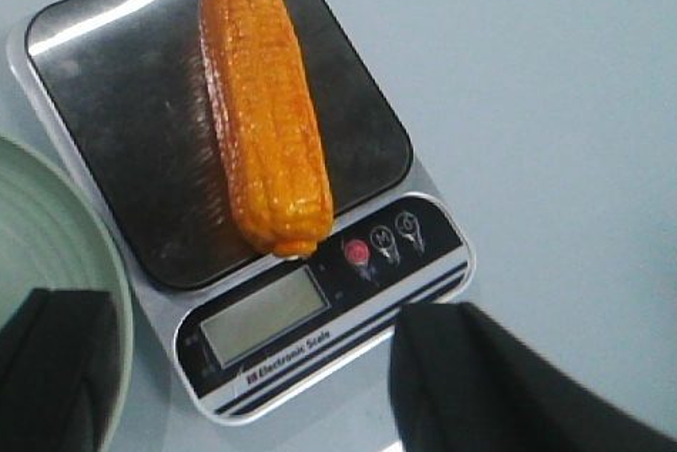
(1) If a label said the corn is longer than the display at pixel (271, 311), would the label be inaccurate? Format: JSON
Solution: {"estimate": "no"}
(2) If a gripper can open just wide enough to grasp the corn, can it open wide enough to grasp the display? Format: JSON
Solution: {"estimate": "yes"}
